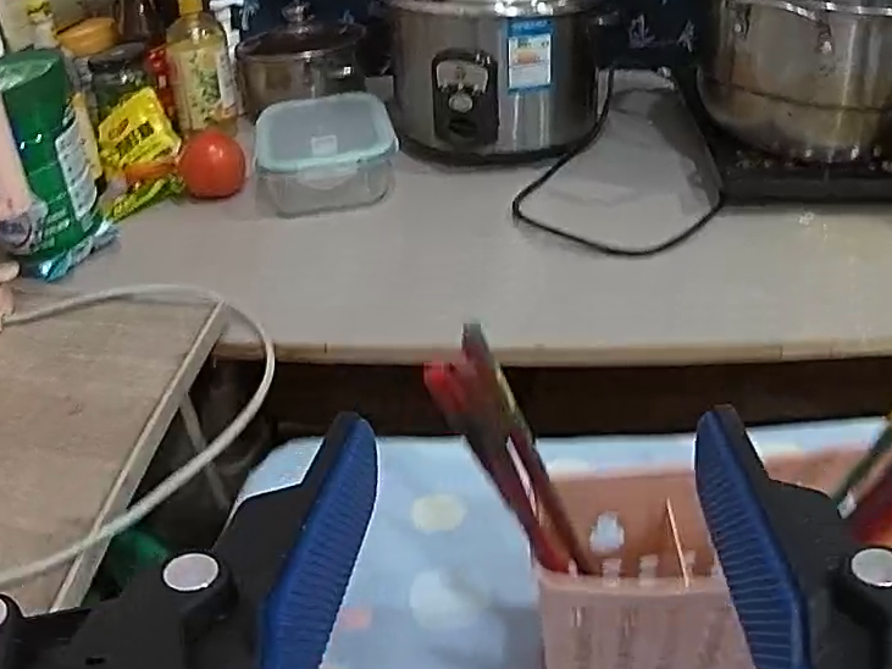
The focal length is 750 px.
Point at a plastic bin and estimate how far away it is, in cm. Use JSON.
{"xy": [322, 154], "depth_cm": 73.1}
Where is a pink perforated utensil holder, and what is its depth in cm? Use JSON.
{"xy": [648, 643], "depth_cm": 28.4}
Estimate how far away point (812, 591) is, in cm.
7.3
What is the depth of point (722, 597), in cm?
25.9
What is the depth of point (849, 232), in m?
0.709
